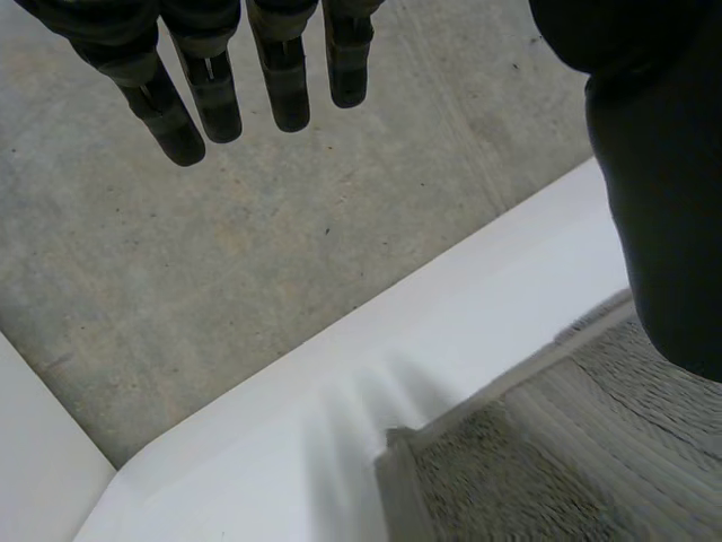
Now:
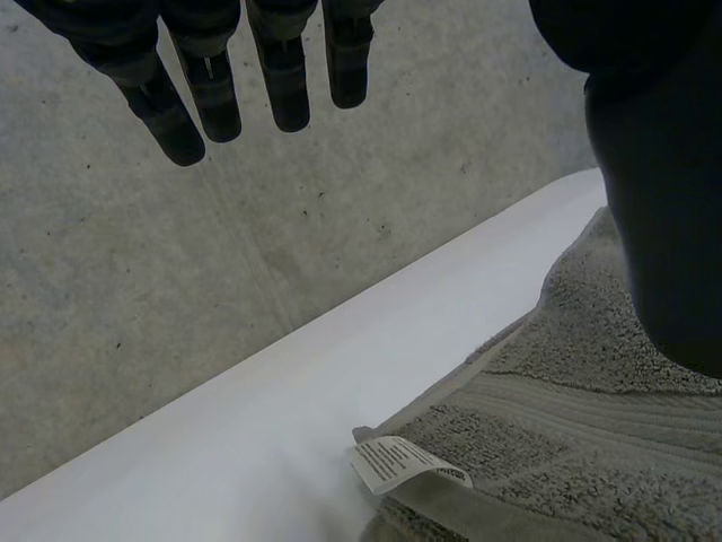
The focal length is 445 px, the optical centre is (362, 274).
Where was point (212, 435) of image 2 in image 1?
[471, 304]
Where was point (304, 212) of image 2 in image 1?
[513, 66]
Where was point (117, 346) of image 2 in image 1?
[326, 231]
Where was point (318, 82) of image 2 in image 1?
out of view
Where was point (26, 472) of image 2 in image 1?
[258, 357]
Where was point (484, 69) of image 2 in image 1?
out of view
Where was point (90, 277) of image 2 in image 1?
[295, 157]
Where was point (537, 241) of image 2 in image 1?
out of view
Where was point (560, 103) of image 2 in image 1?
out of view
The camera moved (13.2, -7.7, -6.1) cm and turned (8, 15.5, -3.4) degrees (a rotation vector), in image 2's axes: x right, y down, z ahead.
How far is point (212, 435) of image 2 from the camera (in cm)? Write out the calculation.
Same point in image 1: (471, 304)
Lens distortion: small
With the camera's turn undone = (471, 304) rotated by (-8, -15.5, 3.4) degrees = (346, 369)
Disparity in x = 346 - 212 = 134 px
Pixels from centre = 346 - 362 = -16 px
Depth = (focal length * move right - pixels from centre * move ahead) / disparity = (445 * 13.2 - (-16) * (-6.1)) / 134 = (5874 - 97.6) / 134 = 5776.4 / 134 = 43.1 cm
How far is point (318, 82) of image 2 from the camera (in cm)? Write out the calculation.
Same point in image 1: out of view, so can't triangulate
Depth ≈ 67.8 cm
